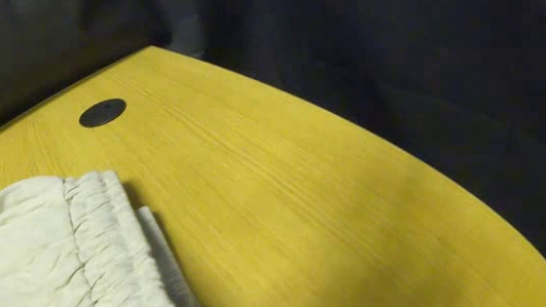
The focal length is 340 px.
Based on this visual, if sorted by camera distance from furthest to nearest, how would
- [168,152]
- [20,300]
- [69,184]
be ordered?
[168,152]
[69,184]
[20,300]

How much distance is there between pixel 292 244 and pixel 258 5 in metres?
0.487

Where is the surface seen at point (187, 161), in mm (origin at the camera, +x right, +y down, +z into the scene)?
(-63, 7, 237)

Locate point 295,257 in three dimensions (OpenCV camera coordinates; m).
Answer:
(0.015, 0.061, 0.171)

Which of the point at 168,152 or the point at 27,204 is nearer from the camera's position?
the point at 27,204

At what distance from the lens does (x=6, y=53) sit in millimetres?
297

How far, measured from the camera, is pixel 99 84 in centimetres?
37.3

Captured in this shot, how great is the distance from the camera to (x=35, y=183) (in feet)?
0.550

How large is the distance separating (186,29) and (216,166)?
0.378 meters

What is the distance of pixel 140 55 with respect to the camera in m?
0.437

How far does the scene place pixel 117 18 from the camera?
15.94 inches

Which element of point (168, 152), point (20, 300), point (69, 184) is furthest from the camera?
point (168, 152)

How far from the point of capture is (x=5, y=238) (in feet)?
0.477

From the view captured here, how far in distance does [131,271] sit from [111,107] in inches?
9.89

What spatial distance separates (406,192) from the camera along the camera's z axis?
0.675ft

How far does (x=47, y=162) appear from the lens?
25.1 cm

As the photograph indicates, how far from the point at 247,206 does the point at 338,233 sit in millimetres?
59

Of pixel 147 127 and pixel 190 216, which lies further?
pixel 147 127

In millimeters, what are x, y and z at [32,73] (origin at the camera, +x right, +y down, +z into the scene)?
(-298, -134, 336)

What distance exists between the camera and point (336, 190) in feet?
0.685

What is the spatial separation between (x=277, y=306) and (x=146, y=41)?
461 millimetres

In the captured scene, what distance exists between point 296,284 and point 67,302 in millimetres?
115

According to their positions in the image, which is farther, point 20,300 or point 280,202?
point 280,202
